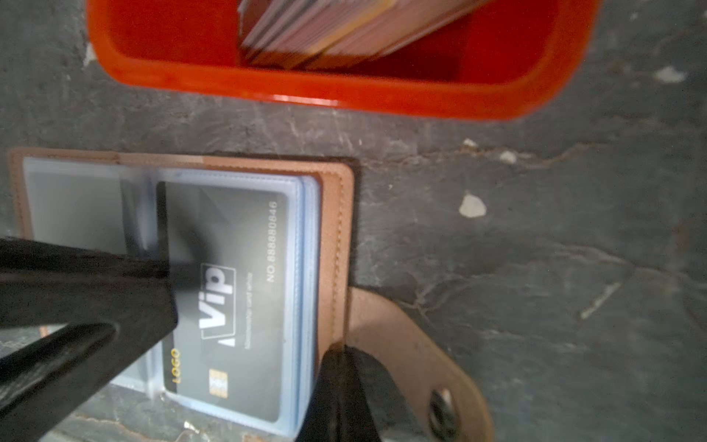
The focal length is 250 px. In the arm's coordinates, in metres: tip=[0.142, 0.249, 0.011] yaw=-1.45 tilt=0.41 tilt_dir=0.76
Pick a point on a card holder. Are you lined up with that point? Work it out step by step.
Card holder: at (334, 229)
Going straight down, the gripper lands at: (338, 356)
Offset right in the image ≈ 0.000 m
Offset up in the image ≈ 0.048 m
Image right, in the arm's axes = (cos(yaw), sin(yaw)) = (cos(-1.45), sin(-1.45)) = (0.121, -0.993)
Image up, in the arm's axes = (-sin(yaw), cos(yaw)) = (0.993, 0.121)
Move = offset right × image right + offset up × image up = 0.000 × (0.121, -0.993) + 0.048 × (0.993, 0.121) = (0.048, 0.006) m
Target = tip + move = (0.142, 0.249) + (0.048, 0.006) = (0.190, 0.255) m
Distance to move = √(0.048² + 0.006²) = 0.048 m
Lined up (within 0.02 m)? 0.048 ≥ 0.02, so no
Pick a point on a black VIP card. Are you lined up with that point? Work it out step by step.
Black VIP card: at (236, 306)
Going straight down, the gripper lands at: (338, 356)
Offset right in the image ≈ -0.036 m
Offset up in the image ≈ 0.020 m
Image right, in the arm's axes = (cos(yaw), sin(yaw)) = (cos(-1.45), sin(-1.45)) = (0.121, -0.993)
Image up, in the arm's axes = (-sin(yaw), cos(yaw)) = (0.993, 0.121)
Move = offset right × image right + offset up × image up = -0.036 × (0.121, -0.993) + 0.020 × (0.993, 0.121) = (0.016, 0.038) m
Target = tip + move = (0.142, 0.249) + (0.016, 0.038) = (0.158, 0.287) m
Distance to move = √(0.016² + 0.038²) = 0.041 m
Lined up (within 0.02 m)? 0.041 ≥ 0.02, so no
